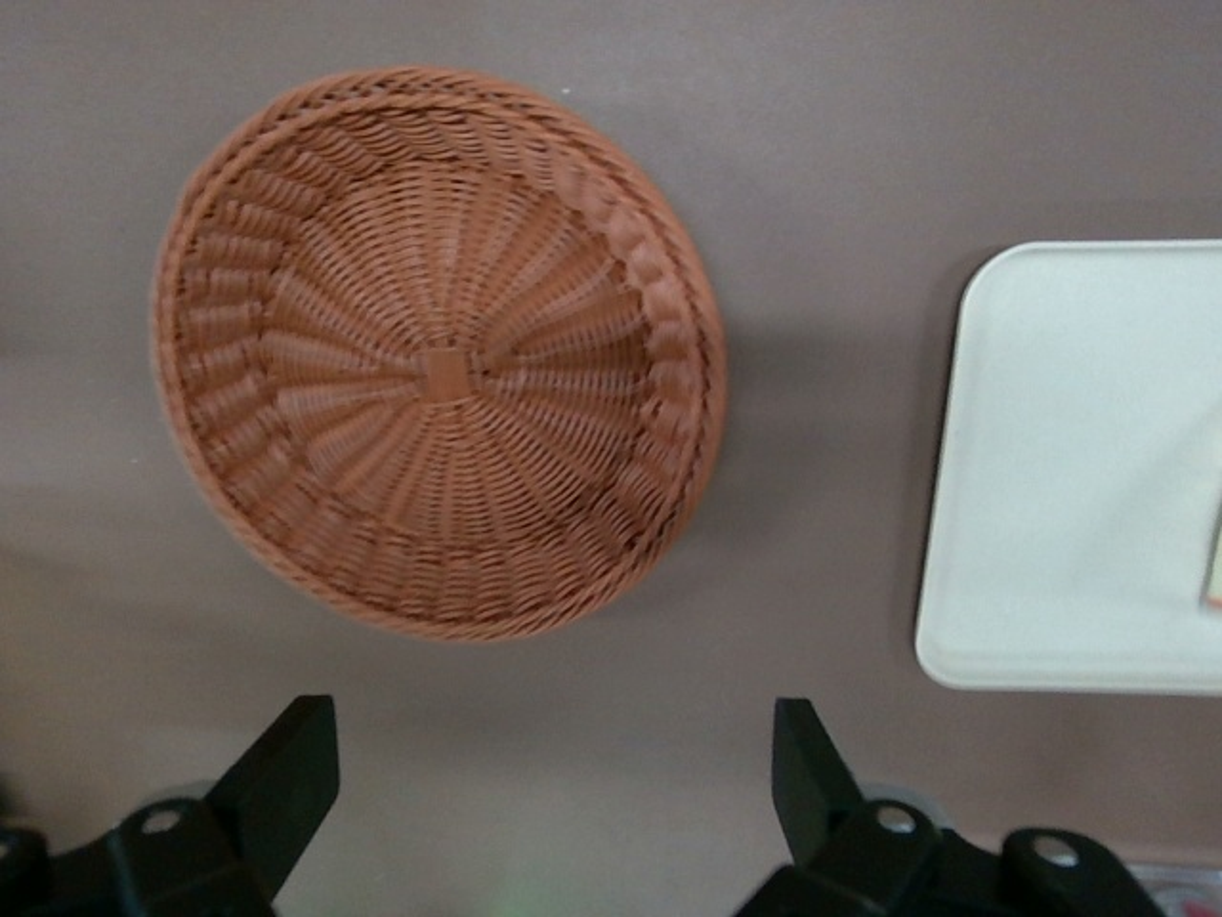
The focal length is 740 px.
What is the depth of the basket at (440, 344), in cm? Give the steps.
Actual size ≈ 28.7 cm
Opposite edges: (439, 69), (439, 637)
Size in the image = 637 - 69 = 568 px
Distance = focal length * actual size / size in the image = 740 * 28.7 / 568 = 37.4 cm
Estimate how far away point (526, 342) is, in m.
0.401
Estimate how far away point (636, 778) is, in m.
0.514
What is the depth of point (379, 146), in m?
0.358
